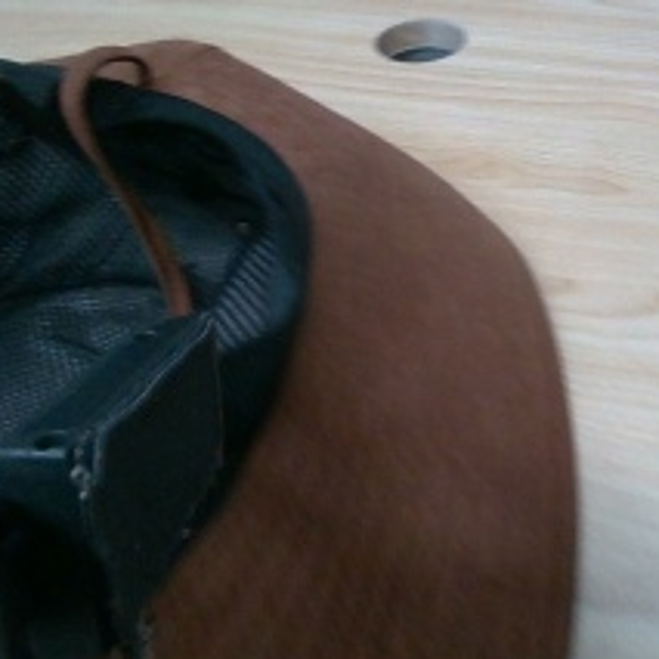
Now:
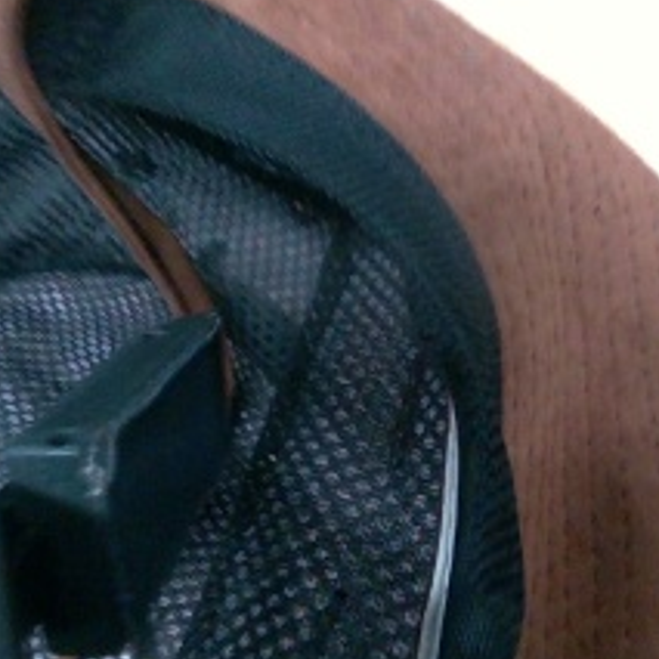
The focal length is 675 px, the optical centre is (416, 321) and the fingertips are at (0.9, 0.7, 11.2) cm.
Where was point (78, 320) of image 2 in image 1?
[99, 316]
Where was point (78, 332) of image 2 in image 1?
[100, 324]
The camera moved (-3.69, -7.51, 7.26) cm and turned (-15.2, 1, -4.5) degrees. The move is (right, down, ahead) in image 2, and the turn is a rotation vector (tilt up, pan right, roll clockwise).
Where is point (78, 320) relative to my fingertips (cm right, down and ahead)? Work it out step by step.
In image 1: (99, 316)
Lens distortion: small
With the camera's turn undone = (99, 316) rotated by (15.2, -1, 4.5) degrees = (79, 104)
Shift in y = 104 - 320 = -216 px
Pixels from centre = 104 - 321 = -217 px
Depth = (focal length * move down - pixels from centre * move ahead) / shift = (675 * (-7.51) - (-217) * 7.26) / (-216) = (-5069.25 - (-1575.42)) / (-216) = -3493.83 / (-216) = 16.2 cm
Right of the camera = (x - centre x) * depth / focal length = (78 - 416) * 16.2 / 675 = -8.1 cm
Down from the camera = (y - centre y) * depth / focal length = (320 - 321) * 16.2 / 675 = 0.0 cm
Offset = (right, down, depth) - fingertips = (-8.1, 0.0, 16.2) - (0.9, 0.7, 11.2) = (-9.0, -0.7, 5.0) cm
If I closed now, would that point be between the fingertips? no
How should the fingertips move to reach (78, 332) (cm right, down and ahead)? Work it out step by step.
In image 1: (100, 324)
Lens distortion: small
With the camera's turn undone = (100, 324) rotated by (15.2, -1, 4.5) degrees = (80, 113)
Shift in y = 113 - 332 = -219 px
Pixels from centre = 113 - 321 = -208 px
Depth = (focal length * move down - pixels from centre * move ahead) / shift = (675 * (-7.51) - (-208) * 7.26) / (-219) = (-5069.25 - (-1510.08)) / (-219) = -3559.17 / (-219) = 16.3 cm
Right of the camera = (x - centre x) * depth / focal length = (78 - 416) * 16.3 / 675 = -8.2 cm
Down from the camera = (y - centre y) * depth / focal length = (332 - 321) * 16.3 / 675 = 0.3 cm
Offset = (right, down, depth) - fingertips = (-8.2, 0.3, 16.3) - (0.9, 0.7, 11.2) = (-9.1, -0.4, 5.1) cm
If I closed now, would that point be between the fingertips? no
